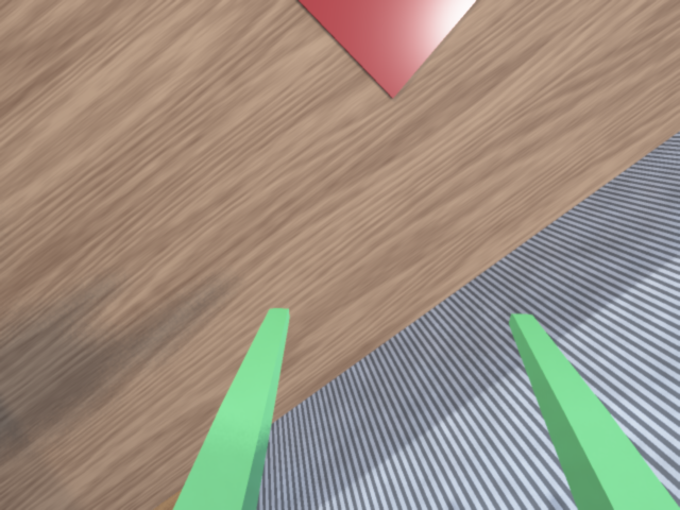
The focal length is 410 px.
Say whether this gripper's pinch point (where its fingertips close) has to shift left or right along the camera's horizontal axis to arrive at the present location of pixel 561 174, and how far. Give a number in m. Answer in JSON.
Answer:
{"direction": "right", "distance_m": 0.153}

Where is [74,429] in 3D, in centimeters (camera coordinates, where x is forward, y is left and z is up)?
(31.8, 20.4, -13.5)

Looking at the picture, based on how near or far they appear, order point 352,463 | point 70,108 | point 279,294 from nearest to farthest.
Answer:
point 70,108 < point 279,294 < point 352,463

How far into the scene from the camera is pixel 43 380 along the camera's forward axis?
30.1 centimetres

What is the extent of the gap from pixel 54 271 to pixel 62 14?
157mm

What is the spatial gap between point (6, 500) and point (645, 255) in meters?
0.82

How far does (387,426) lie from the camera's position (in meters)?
0.67

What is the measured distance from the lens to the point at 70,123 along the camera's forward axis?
25.1cm

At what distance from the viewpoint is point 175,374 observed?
31.8cm

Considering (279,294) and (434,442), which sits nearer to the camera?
(279,294)

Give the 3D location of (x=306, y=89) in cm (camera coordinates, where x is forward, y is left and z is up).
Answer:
(26.9, 2.2, 10.8)

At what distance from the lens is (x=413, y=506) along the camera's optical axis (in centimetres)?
54.1

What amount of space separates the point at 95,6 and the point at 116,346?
0.723 ft

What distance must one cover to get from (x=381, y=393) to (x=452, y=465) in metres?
0.20

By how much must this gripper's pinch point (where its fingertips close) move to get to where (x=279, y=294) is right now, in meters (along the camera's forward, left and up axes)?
(0.171, 0.066, -0.010)

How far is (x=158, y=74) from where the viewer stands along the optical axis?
251 mm

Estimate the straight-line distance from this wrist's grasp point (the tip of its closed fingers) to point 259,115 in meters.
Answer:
0.18

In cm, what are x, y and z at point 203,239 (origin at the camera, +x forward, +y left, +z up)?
(28.9, 9.5, 1.1)

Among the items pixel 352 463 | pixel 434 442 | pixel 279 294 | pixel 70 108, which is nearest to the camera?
pixel 70 108

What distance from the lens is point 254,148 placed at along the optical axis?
0.902 feet

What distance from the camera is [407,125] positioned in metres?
0.29

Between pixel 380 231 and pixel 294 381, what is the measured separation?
0.14m

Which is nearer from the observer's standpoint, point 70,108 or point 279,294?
point 70,108

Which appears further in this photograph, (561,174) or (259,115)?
(561,174)

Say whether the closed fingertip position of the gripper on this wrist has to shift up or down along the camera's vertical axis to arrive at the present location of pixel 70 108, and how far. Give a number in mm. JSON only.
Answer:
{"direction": "up", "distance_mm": 109}

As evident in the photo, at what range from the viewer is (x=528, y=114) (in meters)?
0.30

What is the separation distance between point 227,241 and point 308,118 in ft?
0.33
